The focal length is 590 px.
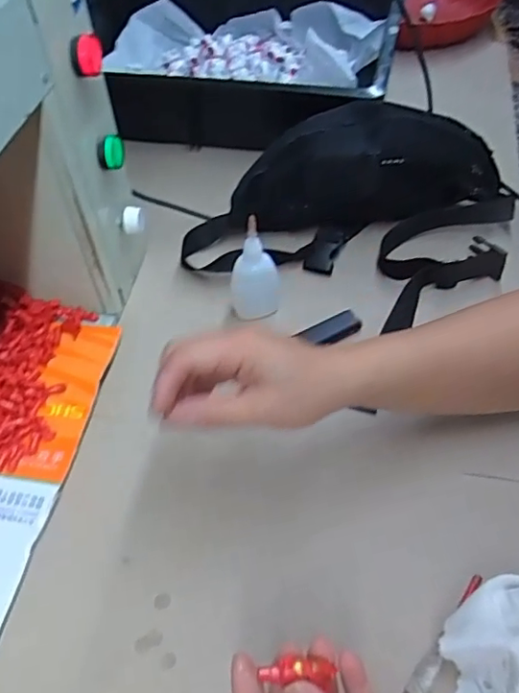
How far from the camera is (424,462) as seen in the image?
46.3cm

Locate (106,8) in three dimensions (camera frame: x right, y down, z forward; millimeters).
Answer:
(-267, -587, 1041)

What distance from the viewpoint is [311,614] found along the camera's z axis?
1.287 ft

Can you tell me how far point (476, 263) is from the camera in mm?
589

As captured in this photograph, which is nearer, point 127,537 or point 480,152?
point 127,537

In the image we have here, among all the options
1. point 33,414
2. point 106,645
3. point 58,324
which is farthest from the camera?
point 58,324

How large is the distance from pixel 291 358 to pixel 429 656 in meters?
0.201

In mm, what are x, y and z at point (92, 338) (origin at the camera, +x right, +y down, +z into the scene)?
(-153, -7, 541)

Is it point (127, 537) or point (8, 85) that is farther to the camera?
point (127, 537)

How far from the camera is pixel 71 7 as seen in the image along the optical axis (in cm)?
44.5

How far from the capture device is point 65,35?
442 mm

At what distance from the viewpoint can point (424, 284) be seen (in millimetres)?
592

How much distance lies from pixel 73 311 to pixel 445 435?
13.89 inches

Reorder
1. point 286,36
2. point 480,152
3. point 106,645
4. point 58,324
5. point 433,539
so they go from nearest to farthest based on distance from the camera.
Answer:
point 106,645
point 433,539
point 58,324
point 480,152
point 286,36

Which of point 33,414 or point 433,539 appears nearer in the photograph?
point 433,539

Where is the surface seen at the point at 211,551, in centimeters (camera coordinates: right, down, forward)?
(-3.5, 14.8, 42.3)

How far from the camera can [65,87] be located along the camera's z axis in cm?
44.0

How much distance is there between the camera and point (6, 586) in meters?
0.395

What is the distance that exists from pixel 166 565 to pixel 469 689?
20.8 cm

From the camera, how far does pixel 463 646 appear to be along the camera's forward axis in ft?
1.116

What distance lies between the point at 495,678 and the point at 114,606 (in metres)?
0.239

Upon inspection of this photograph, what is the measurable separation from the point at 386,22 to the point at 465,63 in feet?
0.548

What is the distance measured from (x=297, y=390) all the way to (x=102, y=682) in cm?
21.6
